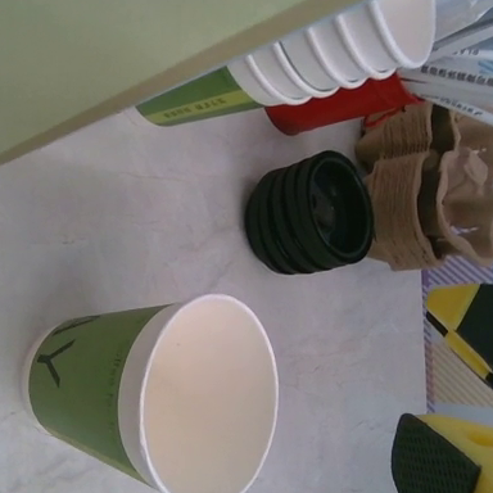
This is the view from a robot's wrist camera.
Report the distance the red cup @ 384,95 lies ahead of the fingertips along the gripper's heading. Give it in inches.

Approximately 13.4 in.

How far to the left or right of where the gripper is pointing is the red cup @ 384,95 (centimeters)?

16.7 cm right to line up with the red cup @ 384,95.

